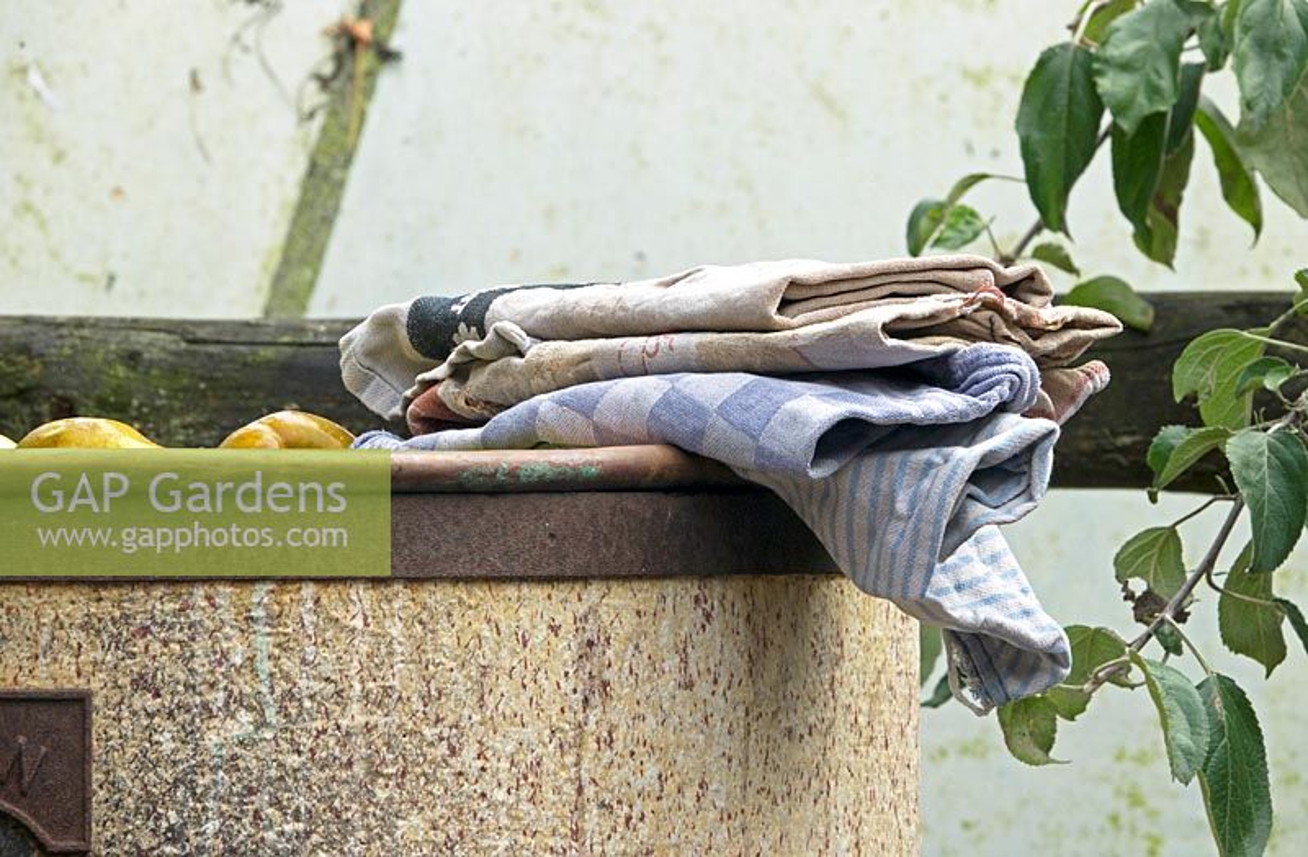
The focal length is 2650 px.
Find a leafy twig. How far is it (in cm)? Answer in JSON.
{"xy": [1178, 597], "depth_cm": 127.7}
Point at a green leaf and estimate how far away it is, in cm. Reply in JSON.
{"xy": [1058, 128], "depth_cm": 141.5}
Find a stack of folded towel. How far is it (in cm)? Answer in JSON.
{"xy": [792, 412], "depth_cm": 96.2}
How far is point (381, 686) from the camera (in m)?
0.948
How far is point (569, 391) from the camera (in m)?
1.041
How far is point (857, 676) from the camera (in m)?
1.101
